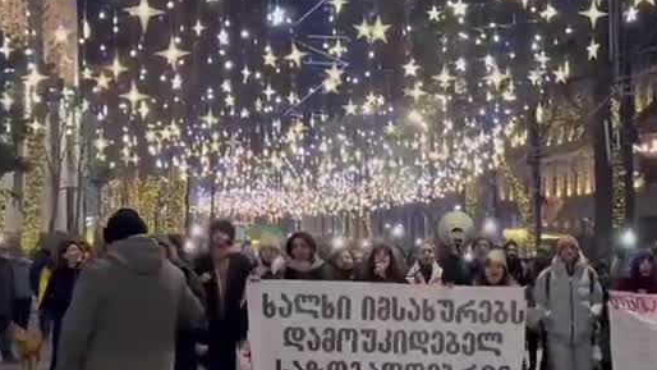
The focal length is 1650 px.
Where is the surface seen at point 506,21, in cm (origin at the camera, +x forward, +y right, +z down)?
(5420, 585, -537)

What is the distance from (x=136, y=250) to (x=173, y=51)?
79.7 ft

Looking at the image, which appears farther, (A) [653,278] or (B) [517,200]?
(B) [517,200]

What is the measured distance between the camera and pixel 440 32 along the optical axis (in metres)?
52.1

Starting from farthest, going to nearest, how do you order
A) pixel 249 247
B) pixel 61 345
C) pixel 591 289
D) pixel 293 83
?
1. pixel 293 83
2. pixel 249 247
3. pixel 591 289
4. pixel 61 345

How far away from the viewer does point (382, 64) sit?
230ft

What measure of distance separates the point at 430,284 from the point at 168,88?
56.0m

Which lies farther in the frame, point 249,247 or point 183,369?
point 249,247

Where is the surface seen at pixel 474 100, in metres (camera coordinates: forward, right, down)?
(55.31, 4.90, -2.83)

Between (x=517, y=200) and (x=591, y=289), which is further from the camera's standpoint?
(x=517, y=200)

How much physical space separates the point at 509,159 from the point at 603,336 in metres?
47.7

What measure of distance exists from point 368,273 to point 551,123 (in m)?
42.0

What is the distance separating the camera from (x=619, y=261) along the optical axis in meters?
21.9

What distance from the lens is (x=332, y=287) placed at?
12.9 metres

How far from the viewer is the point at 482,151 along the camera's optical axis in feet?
220

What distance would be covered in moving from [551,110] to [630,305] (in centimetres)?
4078

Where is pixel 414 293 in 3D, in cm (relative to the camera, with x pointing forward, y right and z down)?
(1302, 68, 86)

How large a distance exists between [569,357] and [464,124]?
49213 millimetres

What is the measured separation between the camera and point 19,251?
2609cm

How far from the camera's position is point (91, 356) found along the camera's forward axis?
8.01 m

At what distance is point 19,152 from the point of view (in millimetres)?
54216

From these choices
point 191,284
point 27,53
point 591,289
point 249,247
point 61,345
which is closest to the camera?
point 61,345

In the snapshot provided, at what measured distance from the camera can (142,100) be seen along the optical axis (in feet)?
170
